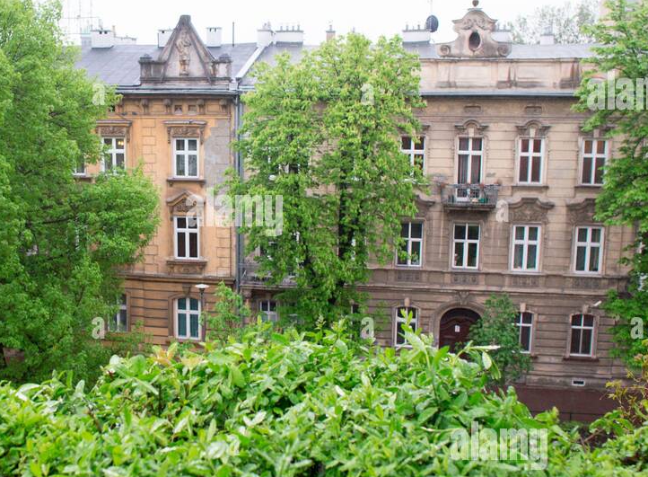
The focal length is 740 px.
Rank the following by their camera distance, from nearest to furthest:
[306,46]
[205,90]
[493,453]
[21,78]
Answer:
1. [493,453]
2. [21,78]
3. [205,90]
4. [306,46]

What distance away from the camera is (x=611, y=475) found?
363cm

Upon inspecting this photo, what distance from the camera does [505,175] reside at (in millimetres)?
23229

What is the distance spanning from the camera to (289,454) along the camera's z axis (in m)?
3.44

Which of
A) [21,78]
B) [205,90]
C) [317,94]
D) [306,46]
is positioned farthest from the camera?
[306,46]

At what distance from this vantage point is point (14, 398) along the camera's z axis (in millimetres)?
4212

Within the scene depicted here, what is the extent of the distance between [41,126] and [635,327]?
14.2 m

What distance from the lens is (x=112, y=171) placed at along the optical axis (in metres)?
18.6

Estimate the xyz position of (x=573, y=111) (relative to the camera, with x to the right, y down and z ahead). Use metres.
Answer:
(7.01, -3.58, 22.22)

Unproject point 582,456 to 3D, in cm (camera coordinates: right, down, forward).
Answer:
(134, 114, 406)

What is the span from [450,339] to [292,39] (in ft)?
39.4

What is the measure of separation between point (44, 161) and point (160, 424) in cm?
1351

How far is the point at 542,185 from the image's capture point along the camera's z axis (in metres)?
23.1

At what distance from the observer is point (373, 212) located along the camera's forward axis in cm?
1879

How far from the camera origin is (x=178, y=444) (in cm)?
368

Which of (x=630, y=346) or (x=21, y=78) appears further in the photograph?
(x=630, y=346)

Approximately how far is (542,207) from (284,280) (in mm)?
8028

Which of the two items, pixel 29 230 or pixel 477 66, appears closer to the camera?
pixel 29 230

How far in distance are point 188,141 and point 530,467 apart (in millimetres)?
20763

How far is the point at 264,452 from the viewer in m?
3.57

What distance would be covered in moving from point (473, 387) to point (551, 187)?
65.0 feet

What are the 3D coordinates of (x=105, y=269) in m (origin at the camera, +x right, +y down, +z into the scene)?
(-5.19, 0.72, 17.19)

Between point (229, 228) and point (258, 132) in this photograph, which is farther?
point (229, 228)
